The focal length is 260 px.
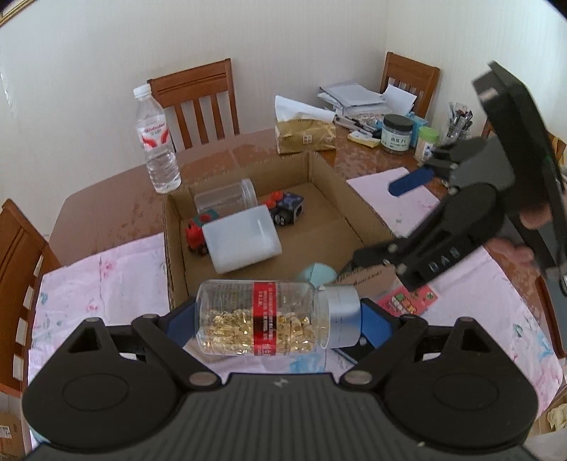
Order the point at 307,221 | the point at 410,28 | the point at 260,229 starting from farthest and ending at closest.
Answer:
the point at 410,28 > the point at 307,221 > the point at 260,229

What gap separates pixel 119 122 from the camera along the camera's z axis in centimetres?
98.5

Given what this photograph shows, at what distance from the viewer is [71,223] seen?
0.462 m

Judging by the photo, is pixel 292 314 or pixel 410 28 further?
pixel 410 28

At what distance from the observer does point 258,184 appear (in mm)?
425

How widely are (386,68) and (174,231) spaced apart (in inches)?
58.32

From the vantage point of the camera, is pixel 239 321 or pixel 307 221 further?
pixel 307 221

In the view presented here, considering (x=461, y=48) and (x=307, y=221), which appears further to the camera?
(x=461, y=48)

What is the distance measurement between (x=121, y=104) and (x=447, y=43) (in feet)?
5.035

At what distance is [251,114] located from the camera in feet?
4.071

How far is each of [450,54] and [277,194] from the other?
1186 mm

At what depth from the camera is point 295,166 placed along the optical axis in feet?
1.407

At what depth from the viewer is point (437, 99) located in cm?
100.9

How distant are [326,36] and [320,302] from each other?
4.727 ft

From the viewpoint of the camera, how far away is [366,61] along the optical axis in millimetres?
1223

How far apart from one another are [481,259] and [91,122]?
57.21 inches

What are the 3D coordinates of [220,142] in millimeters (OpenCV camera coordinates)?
(-150, -243, 629)

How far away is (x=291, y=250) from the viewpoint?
353 mm

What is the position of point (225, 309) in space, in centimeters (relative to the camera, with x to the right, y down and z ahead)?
(-2.5, 3.3, 11.8)

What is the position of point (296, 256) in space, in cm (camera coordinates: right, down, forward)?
(2.1, 2.4, 34.6)

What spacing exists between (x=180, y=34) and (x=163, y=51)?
0.108 metres

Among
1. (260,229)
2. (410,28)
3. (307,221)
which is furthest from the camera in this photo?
(410,28)

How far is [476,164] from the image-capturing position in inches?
5.90
